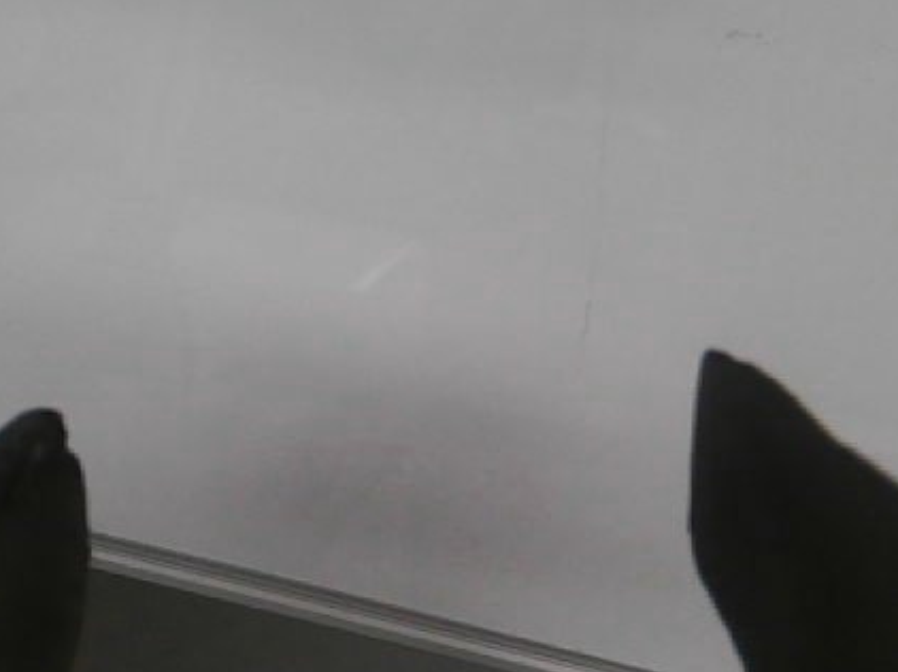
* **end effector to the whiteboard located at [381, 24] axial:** 18.5cm
